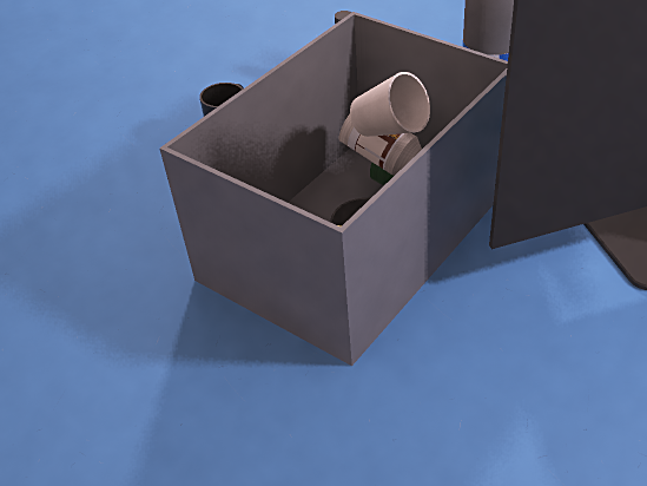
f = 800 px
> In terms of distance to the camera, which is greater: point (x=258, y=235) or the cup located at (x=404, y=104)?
the cup located at (x=404, y=104)
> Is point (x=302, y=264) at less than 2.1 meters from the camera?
yes
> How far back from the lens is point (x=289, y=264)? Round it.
0.92 meters
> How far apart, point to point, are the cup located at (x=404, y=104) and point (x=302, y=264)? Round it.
0.29 meters
